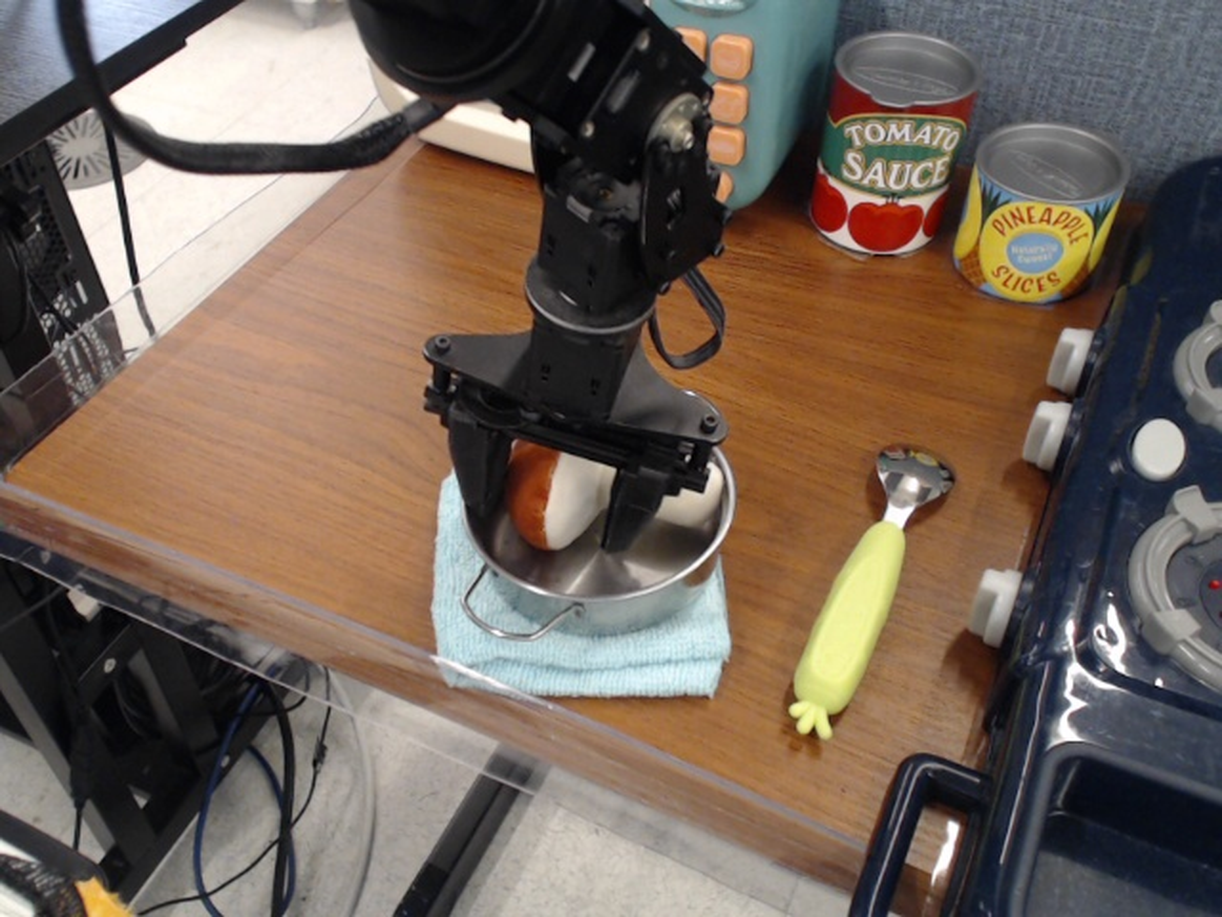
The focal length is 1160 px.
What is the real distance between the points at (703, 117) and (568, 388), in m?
0.104
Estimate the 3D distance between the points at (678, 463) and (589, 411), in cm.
3.8
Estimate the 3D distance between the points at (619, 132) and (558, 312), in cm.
7.2
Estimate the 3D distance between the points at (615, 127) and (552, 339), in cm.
9.2
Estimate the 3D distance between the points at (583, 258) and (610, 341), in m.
0.030
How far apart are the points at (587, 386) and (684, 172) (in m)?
0.085
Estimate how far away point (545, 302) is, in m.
0.335
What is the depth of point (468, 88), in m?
0.224
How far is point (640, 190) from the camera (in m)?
0.320
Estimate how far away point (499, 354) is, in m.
0.383
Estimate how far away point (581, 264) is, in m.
0.326
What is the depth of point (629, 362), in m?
0.385
